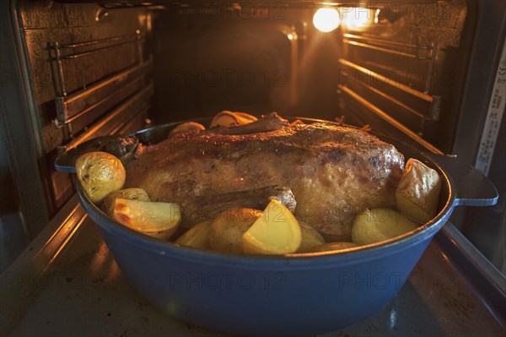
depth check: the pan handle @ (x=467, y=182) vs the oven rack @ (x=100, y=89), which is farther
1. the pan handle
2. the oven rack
2.
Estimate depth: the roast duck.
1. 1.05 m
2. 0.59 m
2.
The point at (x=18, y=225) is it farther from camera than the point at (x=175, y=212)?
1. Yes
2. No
1.
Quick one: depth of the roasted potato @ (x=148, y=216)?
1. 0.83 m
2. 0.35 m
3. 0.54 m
3.
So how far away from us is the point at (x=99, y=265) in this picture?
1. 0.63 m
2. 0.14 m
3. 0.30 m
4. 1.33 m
1.
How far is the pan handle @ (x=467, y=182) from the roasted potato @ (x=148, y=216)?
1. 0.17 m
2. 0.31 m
2.
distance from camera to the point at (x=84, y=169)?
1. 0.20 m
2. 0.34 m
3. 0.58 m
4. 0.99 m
3.
